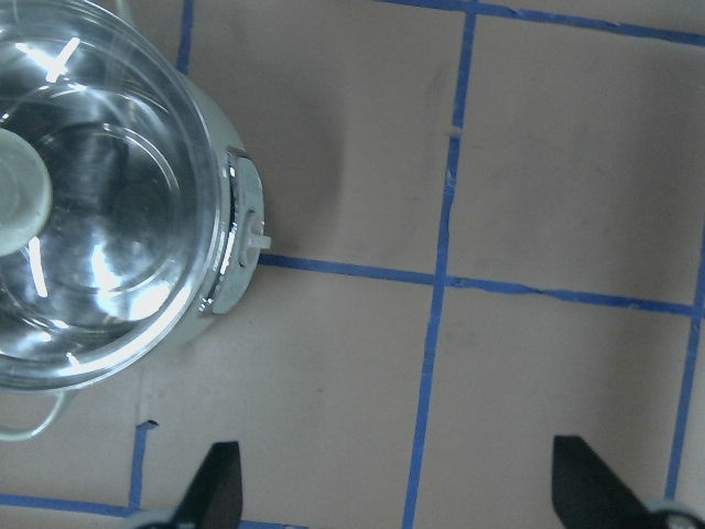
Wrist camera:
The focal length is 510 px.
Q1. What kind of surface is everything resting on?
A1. A light, flat surface with blue grid lines

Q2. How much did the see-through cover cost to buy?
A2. The photo doesn't show what it cost.

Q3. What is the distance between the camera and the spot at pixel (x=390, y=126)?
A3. approximately 0.442 meters

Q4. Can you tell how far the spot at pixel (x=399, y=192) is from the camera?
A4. approximately 0.445 meters

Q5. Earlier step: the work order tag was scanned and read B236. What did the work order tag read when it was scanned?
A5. The work order tag read B236.

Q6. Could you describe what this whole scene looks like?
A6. A round appliance or pot with a clear, shiny cover and a pale knob sits at the upper left on a plain light surface. Blue lines form a grid across that surface, and most of the grid is empty. Two dark gripper fingers poke in at the bottom edge.

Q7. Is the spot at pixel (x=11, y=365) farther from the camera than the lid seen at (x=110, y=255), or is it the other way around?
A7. the lid seen at (x=110, y=255)

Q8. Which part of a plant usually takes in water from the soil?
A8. The roots

